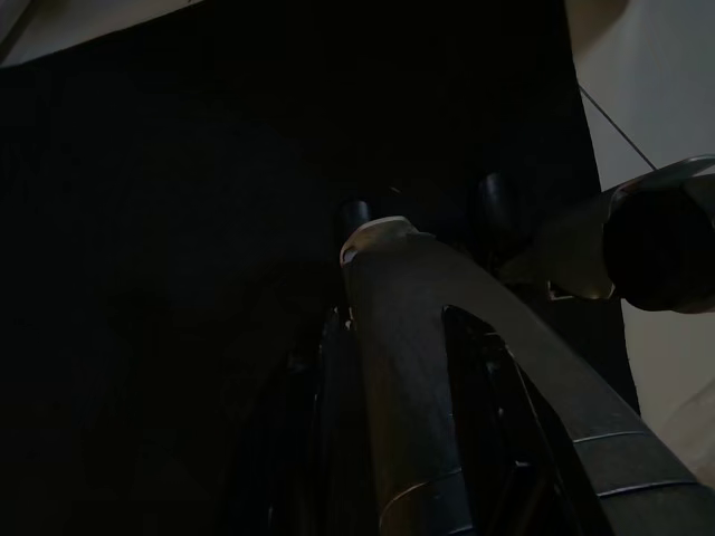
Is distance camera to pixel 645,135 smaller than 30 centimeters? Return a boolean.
false
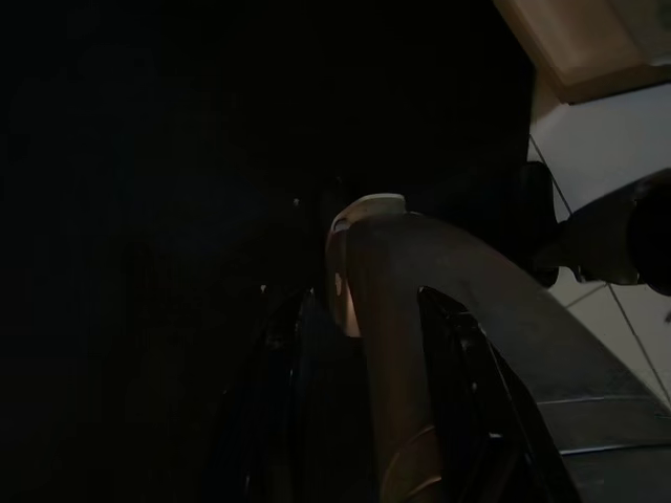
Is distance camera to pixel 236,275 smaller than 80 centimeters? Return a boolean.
true
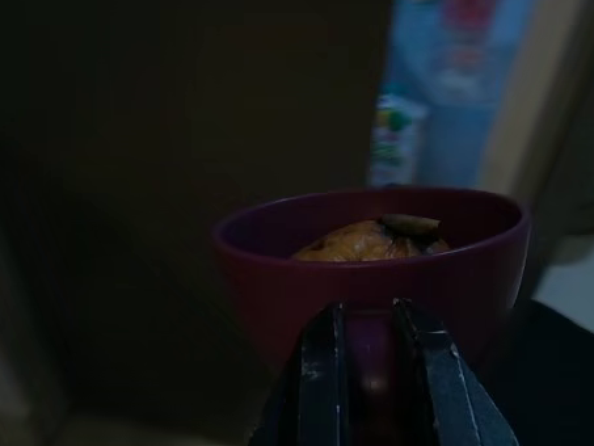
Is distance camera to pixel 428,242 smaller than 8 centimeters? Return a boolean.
false
